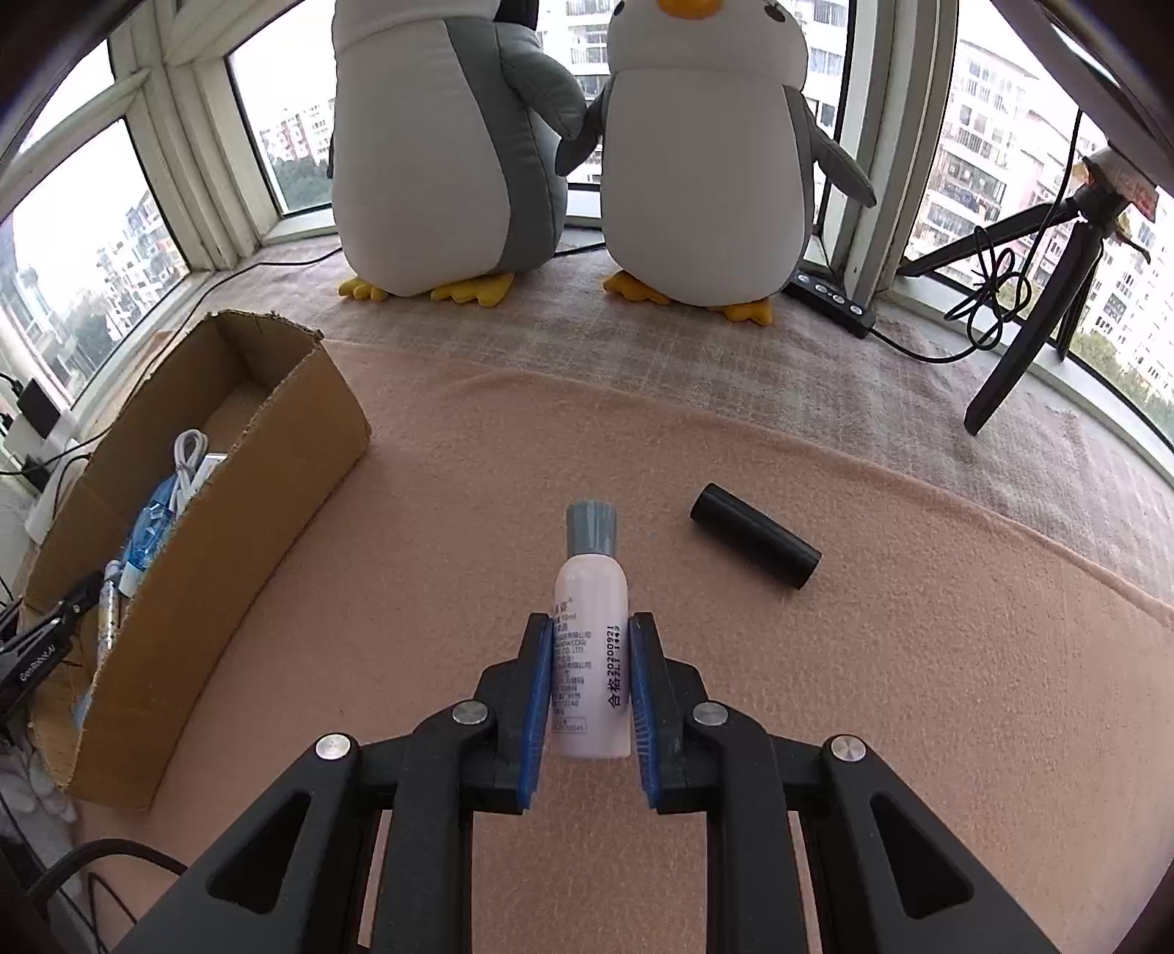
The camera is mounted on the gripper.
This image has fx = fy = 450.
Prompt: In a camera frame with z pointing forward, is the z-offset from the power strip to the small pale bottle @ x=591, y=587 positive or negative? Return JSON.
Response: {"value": "negative"}

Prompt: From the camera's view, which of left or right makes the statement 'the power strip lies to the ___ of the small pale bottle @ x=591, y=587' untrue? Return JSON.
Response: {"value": "left"}

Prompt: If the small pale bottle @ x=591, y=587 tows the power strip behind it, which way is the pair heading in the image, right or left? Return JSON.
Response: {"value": "left"}

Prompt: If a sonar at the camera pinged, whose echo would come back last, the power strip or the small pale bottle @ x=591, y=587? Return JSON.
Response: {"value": "the power strip"}

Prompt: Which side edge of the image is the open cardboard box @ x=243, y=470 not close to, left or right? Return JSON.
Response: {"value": "right"}

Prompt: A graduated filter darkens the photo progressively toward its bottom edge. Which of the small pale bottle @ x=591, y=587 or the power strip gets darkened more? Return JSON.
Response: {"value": "the small pale bottle"}

